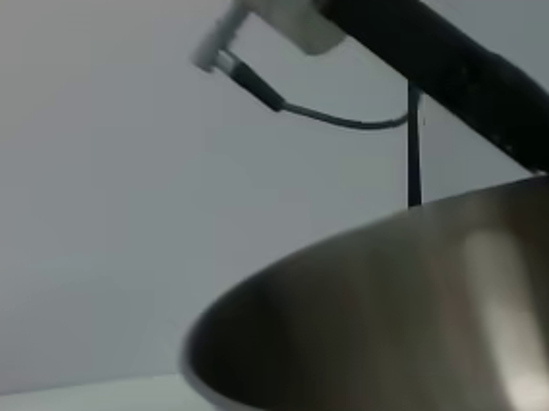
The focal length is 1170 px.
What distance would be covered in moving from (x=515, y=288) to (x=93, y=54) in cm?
52.0

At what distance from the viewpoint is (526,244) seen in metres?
0.423

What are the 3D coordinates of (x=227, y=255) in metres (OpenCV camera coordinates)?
(-0.038, 0.040, 0.936)

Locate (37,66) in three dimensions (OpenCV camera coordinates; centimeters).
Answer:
(-16.8, -9.8, 85.7)

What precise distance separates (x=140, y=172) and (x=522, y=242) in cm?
51.3

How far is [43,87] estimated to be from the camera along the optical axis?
860mm

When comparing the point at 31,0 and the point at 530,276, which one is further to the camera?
the point at 31,0

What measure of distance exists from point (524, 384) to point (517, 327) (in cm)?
2.1

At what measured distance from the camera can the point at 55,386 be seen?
887 millimetres

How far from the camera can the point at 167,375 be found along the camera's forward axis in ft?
3.039

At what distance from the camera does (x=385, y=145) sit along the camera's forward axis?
0.986 meters

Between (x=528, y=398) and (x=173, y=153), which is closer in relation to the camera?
(x=528, y=398)

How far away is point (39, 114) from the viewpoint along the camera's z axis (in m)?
0.862

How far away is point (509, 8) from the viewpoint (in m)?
0.879

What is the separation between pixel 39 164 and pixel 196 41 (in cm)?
15.1

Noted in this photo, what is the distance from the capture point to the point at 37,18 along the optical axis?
0.853 meters

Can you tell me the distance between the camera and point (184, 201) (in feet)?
3.004

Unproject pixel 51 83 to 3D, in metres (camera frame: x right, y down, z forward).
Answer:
(-0.160, -0.087, 0.863)

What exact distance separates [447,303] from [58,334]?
1.689 ft

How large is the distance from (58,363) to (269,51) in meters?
0.292

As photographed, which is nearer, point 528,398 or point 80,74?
point 528,398
